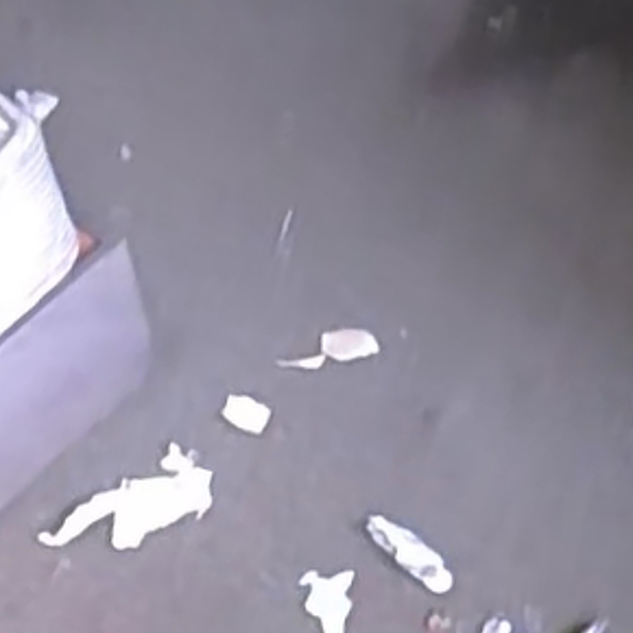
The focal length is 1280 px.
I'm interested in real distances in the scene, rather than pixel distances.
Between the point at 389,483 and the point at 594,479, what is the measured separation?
23.9 cm

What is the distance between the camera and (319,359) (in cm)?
161.0

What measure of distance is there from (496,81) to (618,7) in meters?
0.229

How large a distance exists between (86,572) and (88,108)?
28.42 inches

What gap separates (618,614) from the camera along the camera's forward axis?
1384 mm

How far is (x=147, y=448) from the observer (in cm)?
153.6

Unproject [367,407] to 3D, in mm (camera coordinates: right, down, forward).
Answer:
(63, 111, 1568)

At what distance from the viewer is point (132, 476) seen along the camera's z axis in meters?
1.517

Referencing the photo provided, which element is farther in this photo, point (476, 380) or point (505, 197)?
point (505, 197)

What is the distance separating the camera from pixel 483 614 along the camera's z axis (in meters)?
1.383

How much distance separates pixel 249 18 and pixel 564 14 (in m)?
0.484

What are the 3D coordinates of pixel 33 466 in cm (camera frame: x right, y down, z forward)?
(-32.6, 17.2, 151.0)

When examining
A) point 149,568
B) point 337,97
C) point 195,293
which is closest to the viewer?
point 149,568

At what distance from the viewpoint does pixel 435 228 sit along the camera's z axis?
174.2 cm

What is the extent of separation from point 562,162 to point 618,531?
570 mm

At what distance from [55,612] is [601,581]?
1.958 feet

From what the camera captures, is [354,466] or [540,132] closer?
[354,466]

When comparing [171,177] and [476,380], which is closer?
[476,380]

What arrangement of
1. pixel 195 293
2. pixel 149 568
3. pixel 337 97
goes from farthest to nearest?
1. pixel 337 97
2. pixel 195 293
3. pixel 149 568

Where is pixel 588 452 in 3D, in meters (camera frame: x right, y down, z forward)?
(0.321, 0.161, 1.502)

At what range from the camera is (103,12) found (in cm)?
198.4

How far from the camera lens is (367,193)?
5.835 feet

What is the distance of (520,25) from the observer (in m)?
1.939
